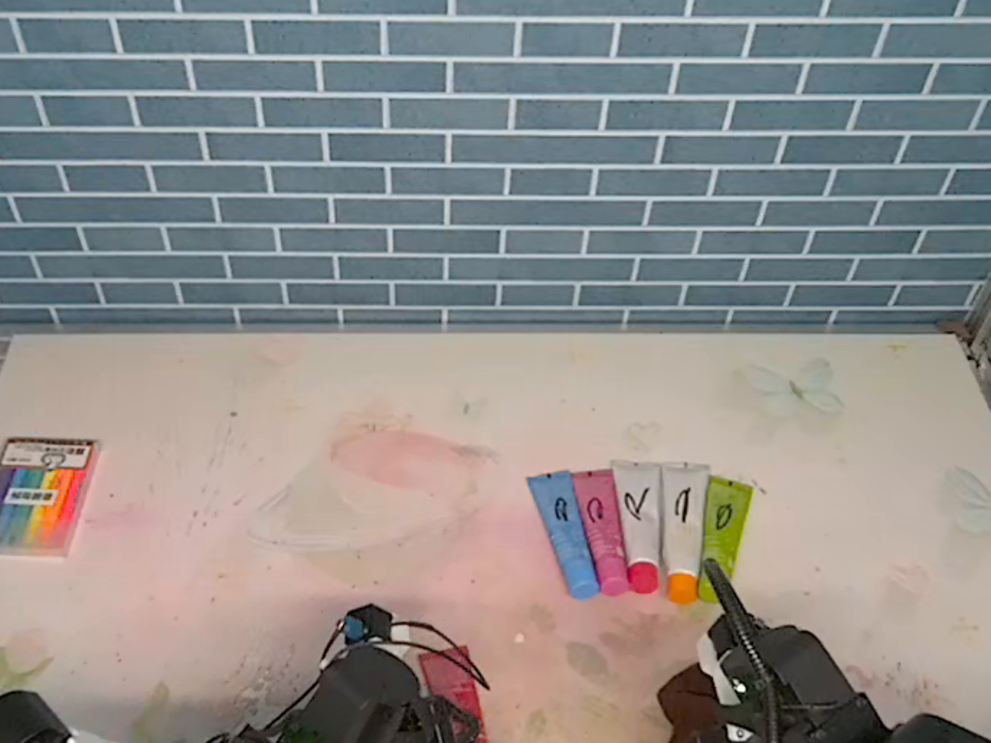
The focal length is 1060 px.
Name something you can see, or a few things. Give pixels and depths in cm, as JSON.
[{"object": "magenta toothpaste tube", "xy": [597, 488], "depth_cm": 108.7}, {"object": "rainbow highlighter pen pack", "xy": [33, 503], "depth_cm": 105.7}, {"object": "blue toothpaste tube", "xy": [558, 496], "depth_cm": 107.1}, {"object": "green toothpaste tube", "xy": [728, 503], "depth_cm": 107.4}, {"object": "white orange-capped toothpaste tube", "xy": [684, 487], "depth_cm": 107.2}, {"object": "white pink-capped toothpaste tube", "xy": [637, 484], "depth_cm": 108.3}]
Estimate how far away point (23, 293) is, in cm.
122.4
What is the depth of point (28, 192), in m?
1.123
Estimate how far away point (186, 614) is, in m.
1.006
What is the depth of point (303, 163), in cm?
109.4
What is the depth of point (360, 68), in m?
1.009
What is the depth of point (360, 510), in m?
1.078
